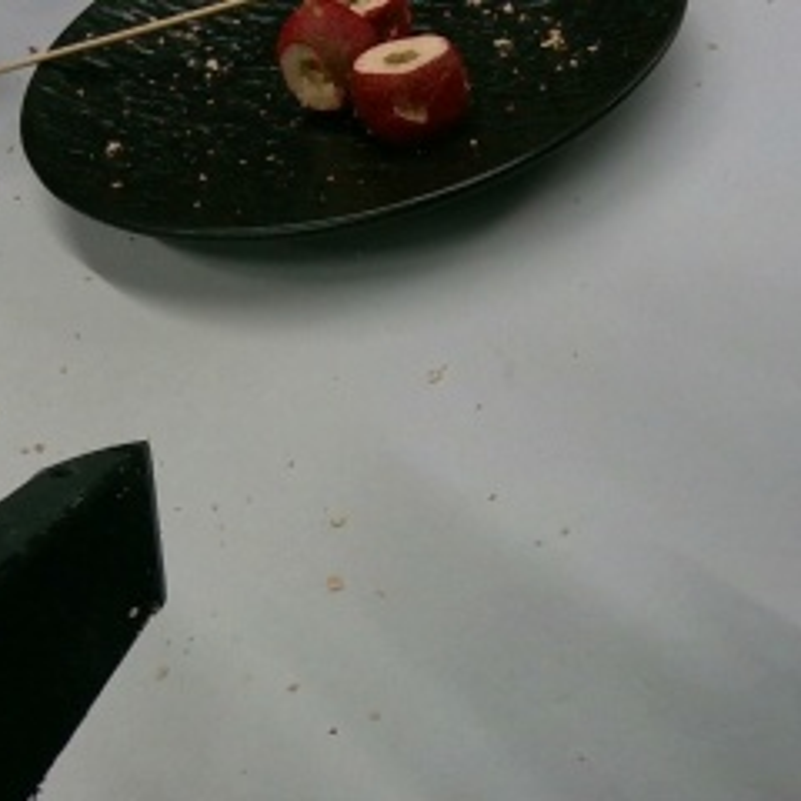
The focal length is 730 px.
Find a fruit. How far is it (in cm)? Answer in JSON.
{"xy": [408, 88], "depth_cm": 18.3}
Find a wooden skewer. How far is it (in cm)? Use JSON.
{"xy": [121, 38], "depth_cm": 25.2}
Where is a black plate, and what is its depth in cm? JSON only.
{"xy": [175, 141], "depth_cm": 21.7}
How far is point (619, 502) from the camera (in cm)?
13.8
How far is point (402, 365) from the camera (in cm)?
16.8
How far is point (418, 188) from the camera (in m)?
0.169
